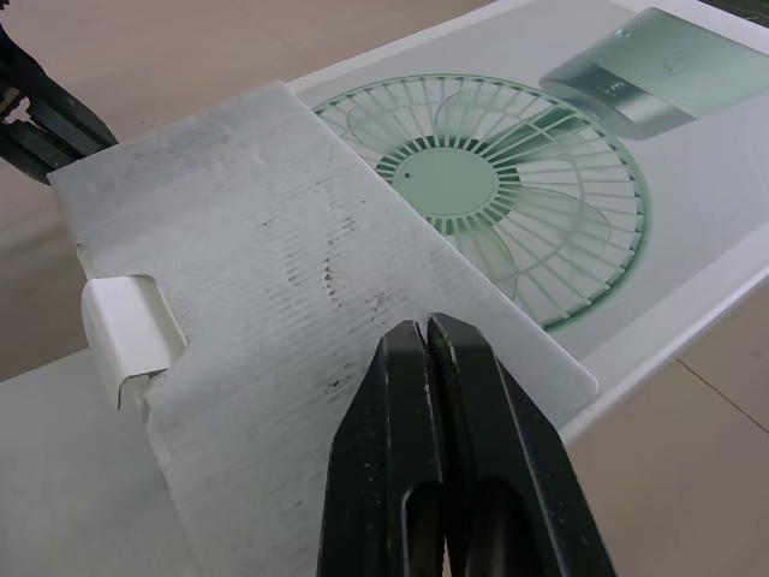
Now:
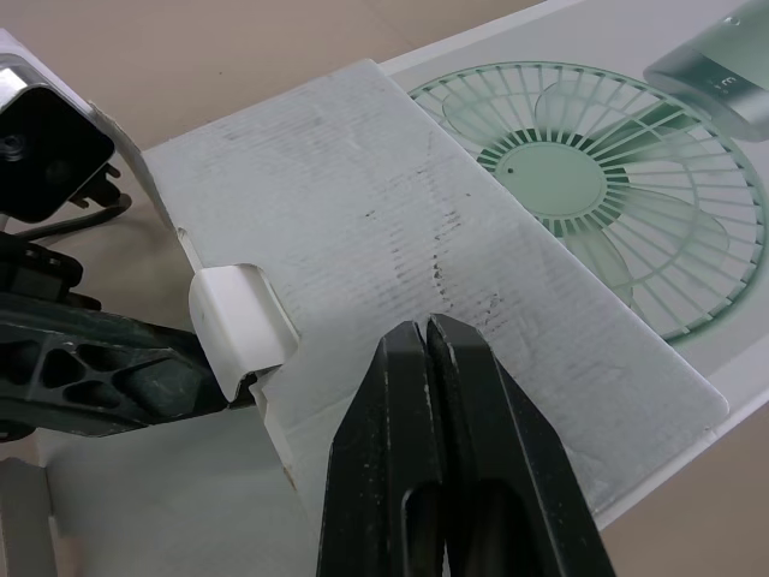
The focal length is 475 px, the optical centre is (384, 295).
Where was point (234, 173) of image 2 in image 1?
[138, 190]
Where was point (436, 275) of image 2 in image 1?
[327, 277]
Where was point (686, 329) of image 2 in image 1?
[566, 315]
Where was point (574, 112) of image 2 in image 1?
[472, 119]
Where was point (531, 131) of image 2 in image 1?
[430, 138]
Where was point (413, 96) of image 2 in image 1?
[319, 111]
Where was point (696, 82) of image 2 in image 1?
[587, 88]
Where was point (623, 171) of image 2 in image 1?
[514, 171]
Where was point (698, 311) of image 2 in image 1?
[579, 297]
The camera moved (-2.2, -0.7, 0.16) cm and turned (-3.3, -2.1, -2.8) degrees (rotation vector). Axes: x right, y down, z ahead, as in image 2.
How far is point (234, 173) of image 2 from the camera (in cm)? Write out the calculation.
Same point in image 1: (138, 190)
Lens distortion: small
Corrected for the turn = (138, 190) rotated by (3.3, 2.1, 2.8) degrees = (162, 152)
Shift in x = 162 − 234 = -72 px
Pixels from centre = 162 − 384 = -222 px
Depth = (focal length × move right − pixels from centre × move ahead) ÷ shift = (475 × (-2.2) − (-222) × 0.16) ÷ (-72) = (-1045 − (-35.52)) ÷ (-72) = -1009.48 ÷ (-72) = 14.0 cm
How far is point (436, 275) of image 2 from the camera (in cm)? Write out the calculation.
Same point in image 1: (327, 277)
Lens distortion: small
Corrected for the turn = (327, 277) rotated by (3.3, 2.1, 2.8) degrees = (346, 247)
Shift in x = 346 − 436 = -90 px
Pixels from centre = 346 − 384 = -38 px
Depth = (focal length × move right − pixels from centre × move ahead) ÷ shift = (475 × (-2.2) − (-38) × 0.16) ÷ (-90) = (-1045 − (-6.08)) ÷ (-90) = -1038.92 ÷ (-90) = 11.5 cm
